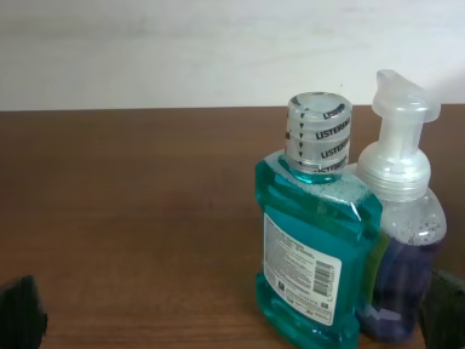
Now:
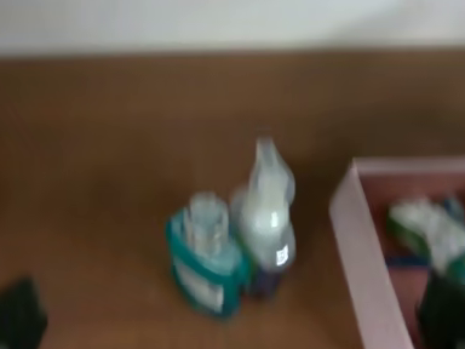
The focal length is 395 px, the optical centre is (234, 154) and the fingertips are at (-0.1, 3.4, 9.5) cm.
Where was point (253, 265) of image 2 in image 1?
[384, 237]
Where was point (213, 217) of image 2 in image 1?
[330, 107]
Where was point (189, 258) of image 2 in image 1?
[289, 197]
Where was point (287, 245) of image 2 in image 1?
[434, 216]
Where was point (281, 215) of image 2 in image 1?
[421, 162]
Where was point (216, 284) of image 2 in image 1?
[328, 255]
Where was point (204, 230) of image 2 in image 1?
[317, 122]
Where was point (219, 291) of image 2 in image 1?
[333, 273]
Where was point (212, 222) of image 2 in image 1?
[328, 110]
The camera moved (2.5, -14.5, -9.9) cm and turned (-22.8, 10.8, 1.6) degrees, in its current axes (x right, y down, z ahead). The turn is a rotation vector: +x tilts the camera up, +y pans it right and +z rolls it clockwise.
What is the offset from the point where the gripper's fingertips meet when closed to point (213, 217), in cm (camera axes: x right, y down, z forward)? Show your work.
Match in image 1: (330, 107)
Lens distortion: small
With the camera's turn undone = (330, 107) rotated by (22.8, -10.8, -1.6) degrees = (257, -68)
Parallax in y = -68 - 217 = -285 px
Pixels from centre = -68 - 154 = -222 px
Depth = (focal length · move down - pixels from centre · move ahead) / parallax = (395 · (-14.5) - (-222) · (-9.9)) / (-285) = (-5727.5 - 2197.8) / (-285) = -7925.3 / (-285) = 27.8 cm
Right of the camera = (x - centre x) · depth / focal length = (213 - 234) · 27.8 / 395 = -1.5 cm
Down from the camera = (y - centre y) · depth / focal length = (217 - 154) · 27.8 / 395 = 4.4 cm
Offset = (right, down, depth) - fingertips = (-1.5, 4.4, 27.8) - (-0.1, 3.4, 9.5) = (-1.4, 1.0, 18.3) cm
Between the fingers? no
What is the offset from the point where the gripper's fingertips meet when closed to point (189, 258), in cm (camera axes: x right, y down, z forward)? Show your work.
Match in image 1: (289, 197)
Lens distortion: small
With the camera's turn undone = (289, 197) rotated by (22.8, -10.8, -1.6) degrees = (213, 36)
Parallax in y = 36 - 258 = -222 px
Pixels from centre = 36 - 154 = -118 px
Depth = (focal length · move down - pixels from centre · move ahead) / parallax = (395 · (-14.5) - (-118) · (-9.9)) / (-222) = (-5727.5 - 1168.2) / (-222) = -6895.7 / (-222) = 31.1 cm
Right of the camera = (x - centre x) · depth / focal length = (189 - 234) · 31.1 / 395 = -3.5 cm
Down from the camera = (y - centre y) · depth / focal length = (258 - 154) · 31.1 / 395 = 8.2 cm
Offset = (right, down, depth) - fingertips = (-3.5, 8.2, 31.1) - (-0.1, 3.4, 9.5) = (-3.4, 4.8, 21.6) cm
Between the fingers? no
